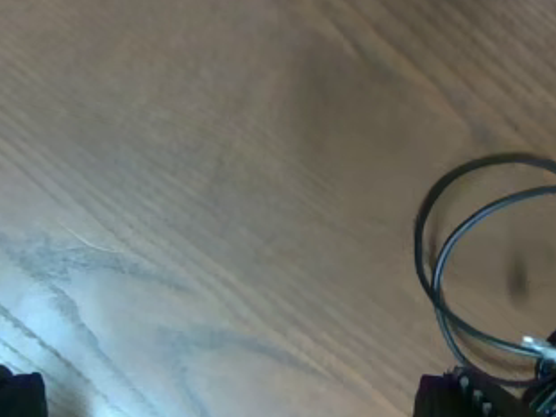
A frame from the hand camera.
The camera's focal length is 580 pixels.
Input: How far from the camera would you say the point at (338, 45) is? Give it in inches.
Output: 14.7 inches
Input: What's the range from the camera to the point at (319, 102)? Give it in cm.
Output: 37.2 centimetres
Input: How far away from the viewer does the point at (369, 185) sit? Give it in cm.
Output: 37.8 centimetres
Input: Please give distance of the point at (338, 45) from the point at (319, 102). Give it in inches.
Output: 1.5 inches
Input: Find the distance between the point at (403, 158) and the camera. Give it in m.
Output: 0.381 metres
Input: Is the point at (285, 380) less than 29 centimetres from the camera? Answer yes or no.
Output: no
